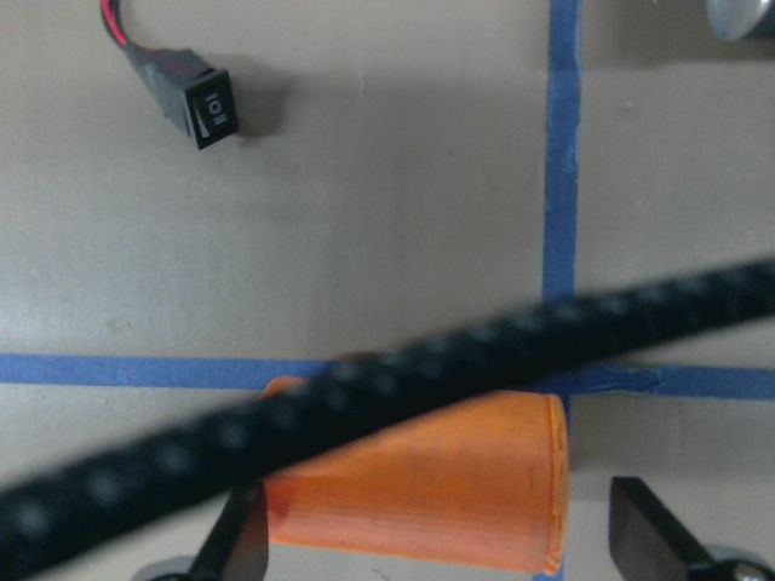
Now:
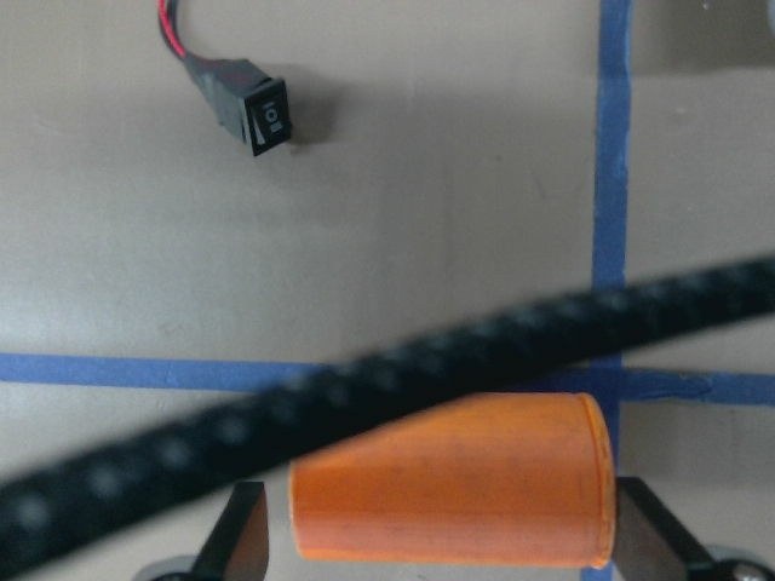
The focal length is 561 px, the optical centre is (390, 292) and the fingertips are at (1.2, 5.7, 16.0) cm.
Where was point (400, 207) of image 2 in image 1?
[351, 201]
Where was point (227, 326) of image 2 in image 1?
[176, 322]
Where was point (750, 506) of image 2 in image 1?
[699, 496]
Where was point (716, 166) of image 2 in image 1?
[665, 161]
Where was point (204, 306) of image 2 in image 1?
[152, 302]
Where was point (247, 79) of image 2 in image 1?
[189, 70]
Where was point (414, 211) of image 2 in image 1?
[365, 205]
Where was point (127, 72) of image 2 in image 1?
[68, 62]
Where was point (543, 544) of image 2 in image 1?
[492, 538]
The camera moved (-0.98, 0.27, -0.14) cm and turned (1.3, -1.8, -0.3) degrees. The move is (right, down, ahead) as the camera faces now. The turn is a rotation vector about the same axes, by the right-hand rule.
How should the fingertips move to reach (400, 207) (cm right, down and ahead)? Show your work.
Match in image 1: (351, 201)
Lens distortion: small
Without the rotation = (351, 201) rotated by (-1.3, 1.8, 0.3) degrees = (369, 214)
Disparity in x = 369 - 400 = -31 px
Pixels from centre = 369 - 390 = -21 px
Depth = (focal length * move right - pixels from centre * move ahead) / disparity = (561 * (-0.98) - (-21) * (-0.14)) / (-31) = (-549.78 - 2.94) / (-31) = -552.72 / (-31) = 17.8 cm
Right of the camera = (x - centre x) * depth / focal length = (400 - 390) * 17.8 / 561 = 0.3 cm
Down from the camera = (y - centre y) * depth / focal length = (207 - 292) * 17.8 / 561 = -2.7 cm
Offset = (right, down, depth) - fingertips = (0.3, -2.7, 17.8) - (1.2, 5.7, 16.0) = (-0.9, -8.4, 1.8) cm
Between the fingers? no
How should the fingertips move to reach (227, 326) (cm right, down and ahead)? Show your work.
Match in image 1: (176, 322)
Lens distortion: small
Without the rotation = (176, 322) rotated by (-1.3, 1.8, 0.3) degrees = (195, 333)
Disparity in x = 195 - 227 = -32 px
Pixels from centre = 195 - 390 = -195 px
Depth = (focal length * move right - pixels from centre * move ahead) / disparity = (561 * (-0.98) - (-195) * (-0.14)) / (-32) = (-549.78 - 27.3) / (-32) = -577.08 / (-32) = 18.0 cm
Right of the camera = (x - centre x) * depth / focal length = (227 - 390) * 18.0 / 561 = -5.2 cm
Down from the camera = (y - centre y) * depth / focal length = (326 - 292) * 18.0 / 561 = 1.1 cm
Offset = (right, down, depth) - fingertips = (-5.2, 1.1, 18.0) - (1.2, 5.7, 16.0) = (-6.4, -4.6, 2.0) cm
Between the fingers? no
